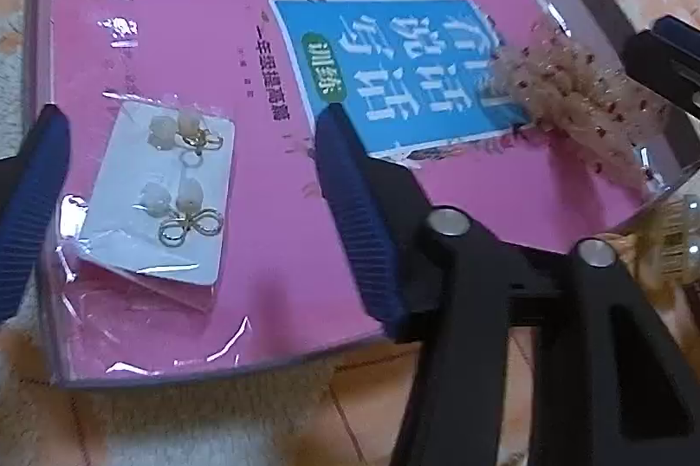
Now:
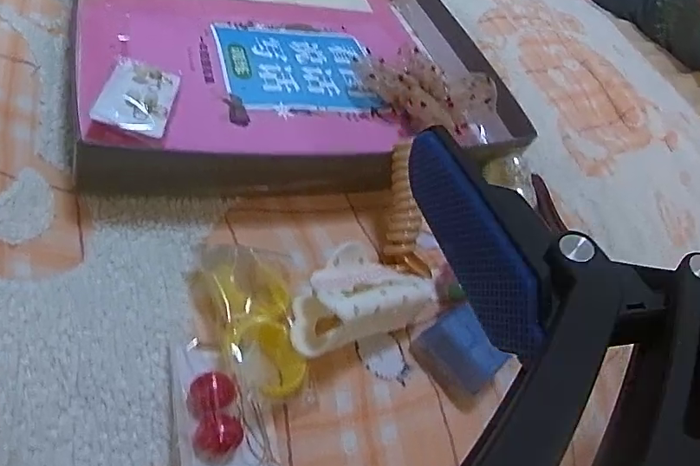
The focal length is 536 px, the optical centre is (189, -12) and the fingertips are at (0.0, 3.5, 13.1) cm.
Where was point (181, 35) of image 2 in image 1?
[224, 24]
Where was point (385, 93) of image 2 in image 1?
[534, 104]
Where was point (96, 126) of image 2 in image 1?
[91, 275]
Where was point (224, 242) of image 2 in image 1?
[333, 440]
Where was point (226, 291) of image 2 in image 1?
out of view
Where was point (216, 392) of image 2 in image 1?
out of view
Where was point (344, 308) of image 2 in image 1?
out of view
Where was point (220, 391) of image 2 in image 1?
out of view
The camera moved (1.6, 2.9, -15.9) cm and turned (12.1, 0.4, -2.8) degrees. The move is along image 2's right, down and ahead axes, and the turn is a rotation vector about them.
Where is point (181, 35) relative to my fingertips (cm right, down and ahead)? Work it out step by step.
Same point in image 1: (224, 24)
Lens distortion: small
With the camera's turn undone = (224, 24) rotated by (-12.1, -0.4, 2.8) degrees = (217, 143)
Disparity in y = 143 - 35 = 108 px
Pixels from centre = 143 - (-12) = 155 px
Depth = (focal length · move down - pixels from centre · move ahead) / disparity = (536 · 2.9 - 155 · (-15.9)) / 108 = (1554.4 - (-2464.5)) / 108 = 4018.9 / 108 = 37.2 cm
Right of the camera = (x - centre x) · depth / focal length = (181 - 189) · 37.2 / 536 = -0.6 cm
Down from the camera = (y - centre y) · depth / focal length = (35 - (-12)) · 37.2 / 536 = 3.3 cm
Offset = (right, down, depth) - fingertips = (-0.6, 3.3, 37.2) - (0.0, 3.5, 13.1) = (-0.6, -0.2, 24.1) cm
Is that point where the fingertips would close? no
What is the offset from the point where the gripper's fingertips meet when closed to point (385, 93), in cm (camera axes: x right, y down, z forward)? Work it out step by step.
Same point in image 1: (534, 104)
Lens distortion: too large to triangulate
Depth by eye ≈ 34.2 cm
Right of the camera ≈ 13.4 cm
Down from the camera ≈ 7.2 cm
Offset = (right, down, depth) - fingertips = (13.4, 7.2, 34.2) - (0.0, 3.5, 13.1) = (13.4, 3.7, 21.1) cm
Is that point where the fingertips would close? no
